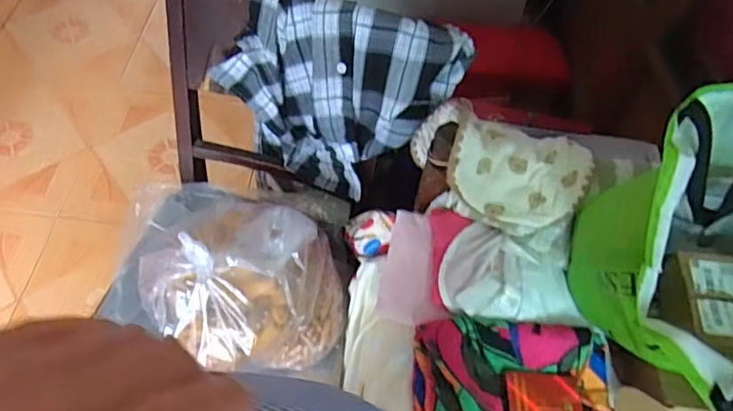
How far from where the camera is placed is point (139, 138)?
63.17 inches

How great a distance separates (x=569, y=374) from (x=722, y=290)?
0.194 meters

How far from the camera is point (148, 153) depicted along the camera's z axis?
1.586 metres

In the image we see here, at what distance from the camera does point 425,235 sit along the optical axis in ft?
2.568

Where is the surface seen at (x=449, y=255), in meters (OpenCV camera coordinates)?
(0.104, 0.063, 0.753)

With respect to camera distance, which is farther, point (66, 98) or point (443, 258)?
point (66, 98)

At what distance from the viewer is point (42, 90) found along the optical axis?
1.651 metres

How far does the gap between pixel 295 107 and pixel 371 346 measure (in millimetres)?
368

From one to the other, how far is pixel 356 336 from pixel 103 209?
3.105 feet

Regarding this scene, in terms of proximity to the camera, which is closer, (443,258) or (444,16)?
(443,258)

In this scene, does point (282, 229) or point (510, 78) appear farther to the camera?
point (510, 78)

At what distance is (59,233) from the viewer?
1.439 meters

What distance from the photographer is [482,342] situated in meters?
0.730

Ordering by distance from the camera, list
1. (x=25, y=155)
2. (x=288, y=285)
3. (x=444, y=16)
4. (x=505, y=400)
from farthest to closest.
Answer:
(x=444, y=16)
(x=25, y=155)
(x=288, y=285)
(x=505, y=400)

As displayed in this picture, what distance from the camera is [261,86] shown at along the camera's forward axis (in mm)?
848

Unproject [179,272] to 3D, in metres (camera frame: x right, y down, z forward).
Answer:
(-0.254, 0.091, 0.766)

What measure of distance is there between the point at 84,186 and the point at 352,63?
1043 mm

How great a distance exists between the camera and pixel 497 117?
140.0cm

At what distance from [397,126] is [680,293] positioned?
396mm

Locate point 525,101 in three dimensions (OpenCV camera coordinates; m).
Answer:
(0.484, -0.323, 1.832)

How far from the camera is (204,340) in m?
0.773

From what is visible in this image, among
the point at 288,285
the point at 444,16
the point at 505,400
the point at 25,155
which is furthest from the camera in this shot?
the point at 444,16

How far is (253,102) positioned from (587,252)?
20.04 inches
